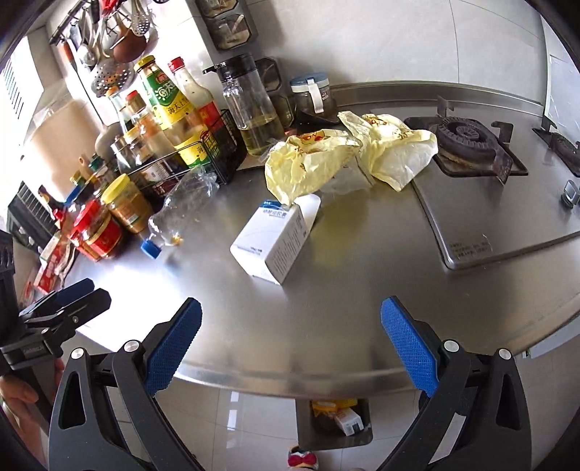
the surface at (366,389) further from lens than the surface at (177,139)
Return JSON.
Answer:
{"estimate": false}
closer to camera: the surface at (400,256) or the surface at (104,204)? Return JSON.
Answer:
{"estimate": "surface at (400,256)"}
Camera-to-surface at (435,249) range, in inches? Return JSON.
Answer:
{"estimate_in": 7.7}
